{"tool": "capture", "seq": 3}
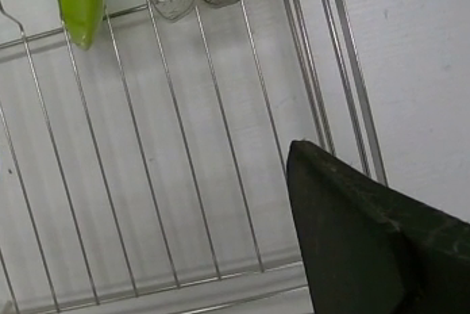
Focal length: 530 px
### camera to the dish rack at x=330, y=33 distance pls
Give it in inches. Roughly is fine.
Estimated at 14 in.

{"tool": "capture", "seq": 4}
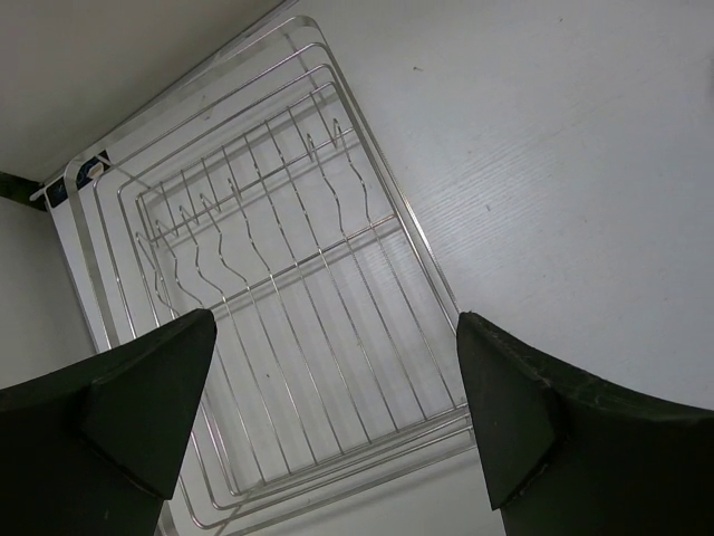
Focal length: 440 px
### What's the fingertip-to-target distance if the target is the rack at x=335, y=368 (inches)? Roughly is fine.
Around 13 in, I'd say.

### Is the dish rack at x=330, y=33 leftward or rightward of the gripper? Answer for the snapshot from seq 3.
My answer: right.

